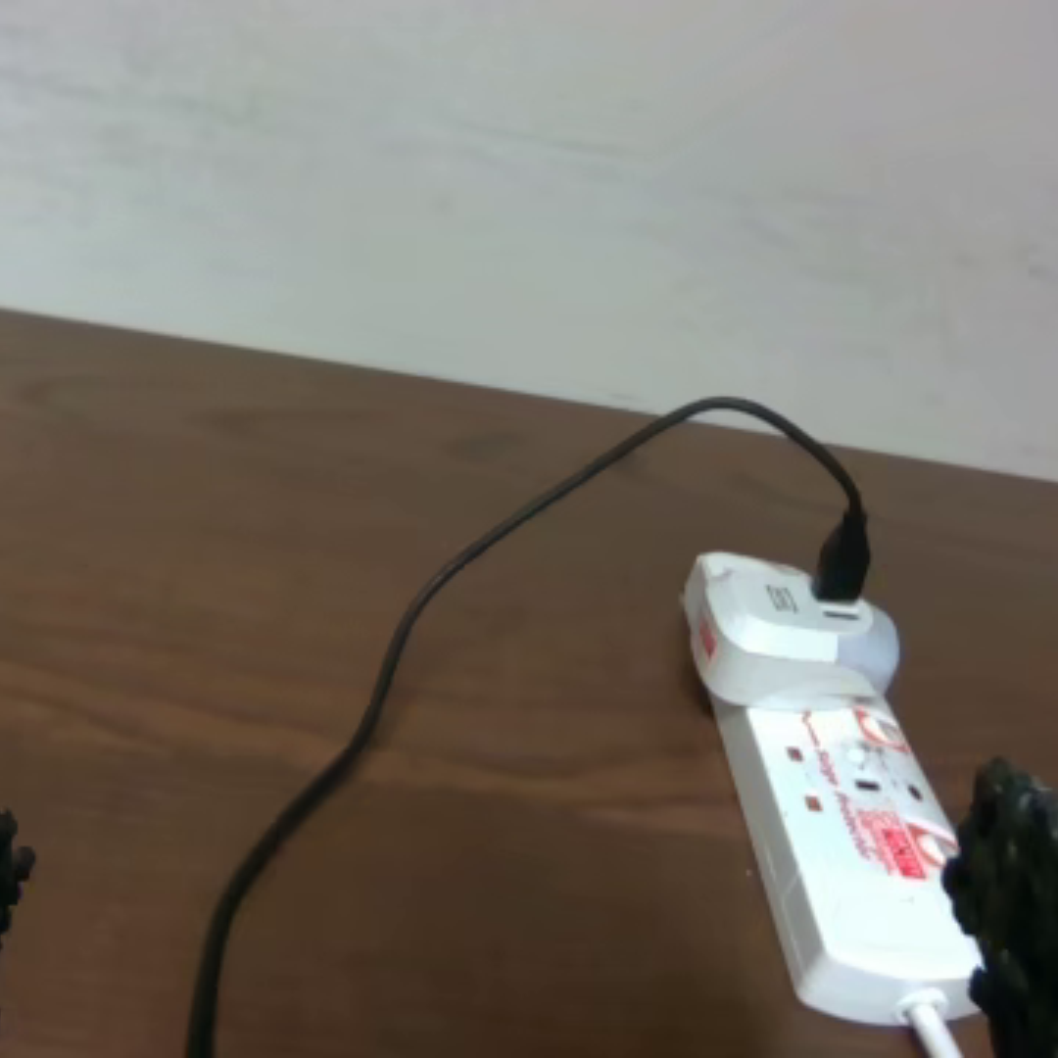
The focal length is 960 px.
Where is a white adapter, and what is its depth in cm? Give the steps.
Position in the image: (794, 656)
Endpoints: (751, 823), (921, 774)
Apparent span = sqrt((921 - 751)**2 + (823 - 774)**2) = 177 px
Actual span ~ 6.2 cm
Distance from the camera = focal length * actual span / apparent span = 960 * 6.2 / 177 = 33.6 cm
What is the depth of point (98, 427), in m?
0.50
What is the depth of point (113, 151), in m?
0.56
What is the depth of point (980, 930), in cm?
9.4
